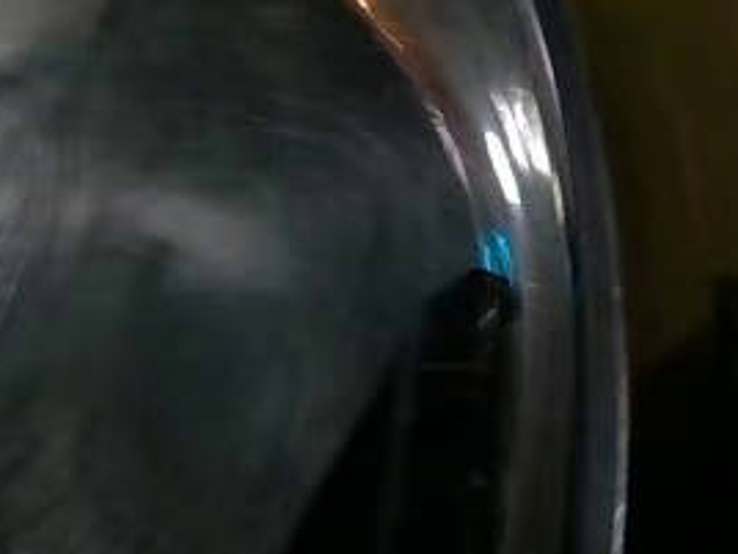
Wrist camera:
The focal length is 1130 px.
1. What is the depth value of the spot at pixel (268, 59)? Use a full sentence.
In camera coordinates, the spot at pixel (268, 59) has a depth of 13.5 cm.
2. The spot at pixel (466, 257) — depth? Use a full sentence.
Relative to the camera, the spot at pixel (466, 257) sits at a depth of 11.5 cm.
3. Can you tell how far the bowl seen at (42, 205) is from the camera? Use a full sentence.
The depth at the bowl seen at (42, 205) is 15.9 cm.
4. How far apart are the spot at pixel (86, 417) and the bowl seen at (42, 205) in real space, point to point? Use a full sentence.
The estimated distance from the bowl seen at (42, 205) to the spot at pixel (86, 417) is 2.9 cm.
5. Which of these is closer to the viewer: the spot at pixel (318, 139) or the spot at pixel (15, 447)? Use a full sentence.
Of the spot at pixel (318, 139) and the spot at pixel (15, 447), the shallower in depth is the spot at pixel (318, 139).
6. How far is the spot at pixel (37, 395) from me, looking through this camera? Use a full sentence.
The spot at pixel (37, 395) lies at roughly 16.1 cm from the camera.
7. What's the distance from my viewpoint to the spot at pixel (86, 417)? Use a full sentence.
Looking through the camera, the spot at pixel (86, 417) is about 15.5 cm away.
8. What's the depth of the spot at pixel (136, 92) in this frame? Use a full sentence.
The spot at pixel (136, 92) lies at roughly 14.8 cm from the camera.
